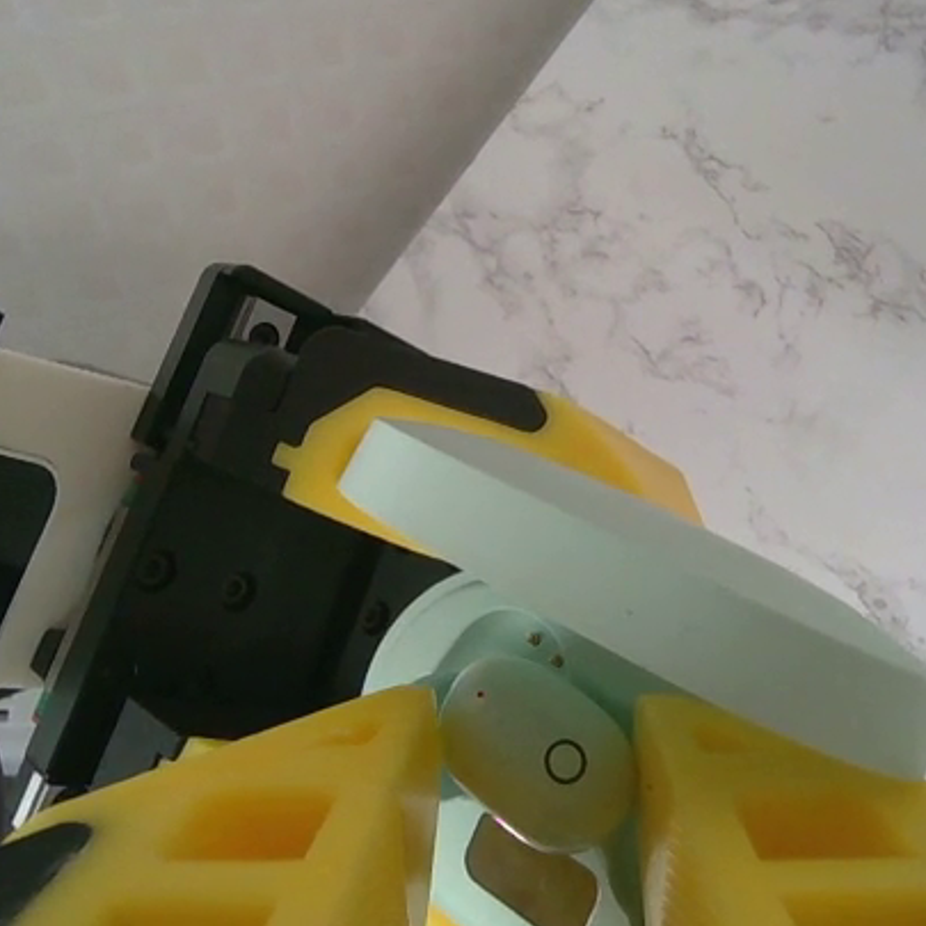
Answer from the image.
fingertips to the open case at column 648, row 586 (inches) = right by 0.3, up by 1.2, back by 0.5
